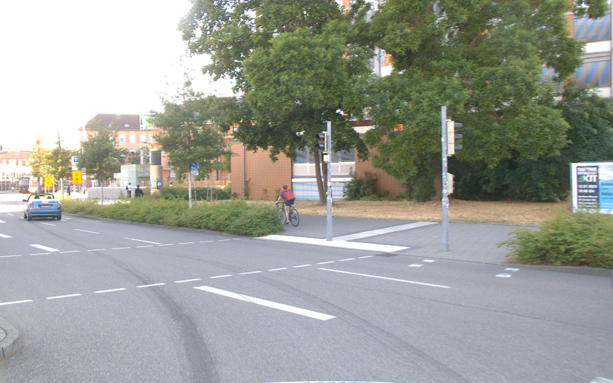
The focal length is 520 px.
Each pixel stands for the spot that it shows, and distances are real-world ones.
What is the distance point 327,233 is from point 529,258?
753 centimetres

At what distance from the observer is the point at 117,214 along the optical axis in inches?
1054

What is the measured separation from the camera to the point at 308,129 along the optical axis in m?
23.6

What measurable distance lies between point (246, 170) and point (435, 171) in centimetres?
2179

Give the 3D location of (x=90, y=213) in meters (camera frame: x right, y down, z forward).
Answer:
(-13.26, 1.29, 32.07)

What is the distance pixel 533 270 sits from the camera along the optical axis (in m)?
10.2

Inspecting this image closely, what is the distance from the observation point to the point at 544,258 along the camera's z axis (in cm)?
1068

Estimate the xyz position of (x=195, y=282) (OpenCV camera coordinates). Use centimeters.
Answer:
(-190, 148, 894)

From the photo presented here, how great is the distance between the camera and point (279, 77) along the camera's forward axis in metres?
21.5

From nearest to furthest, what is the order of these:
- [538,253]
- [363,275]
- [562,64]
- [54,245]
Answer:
[363,275], [538,253], [54,245], [562,64]

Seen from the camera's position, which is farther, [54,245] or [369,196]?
[369,196]

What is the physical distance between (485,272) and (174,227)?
48.6ft

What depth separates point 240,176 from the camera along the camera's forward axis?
45459mm

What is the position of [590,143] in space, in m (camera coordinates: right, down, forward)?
(14.12, -2.25, 25.84)

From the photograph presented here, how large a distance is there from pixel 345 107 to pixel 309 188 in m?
20.4

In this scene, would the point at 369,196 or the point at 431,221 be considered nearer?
the point at 431,221

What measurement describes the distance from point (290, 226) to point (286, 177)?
74.4ft

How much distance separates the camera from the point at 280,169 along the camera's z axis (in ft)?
142

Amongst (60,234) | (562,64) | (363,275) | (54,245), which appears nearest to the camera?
(363,275)

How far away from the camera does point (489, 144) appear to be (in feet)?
70.9

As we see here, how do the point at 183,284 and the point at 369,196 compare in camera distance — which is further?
the point at 369,196

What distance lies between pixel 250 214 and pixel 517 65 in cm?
1202

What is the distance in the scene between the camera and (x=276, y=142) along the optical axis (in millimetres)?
28707
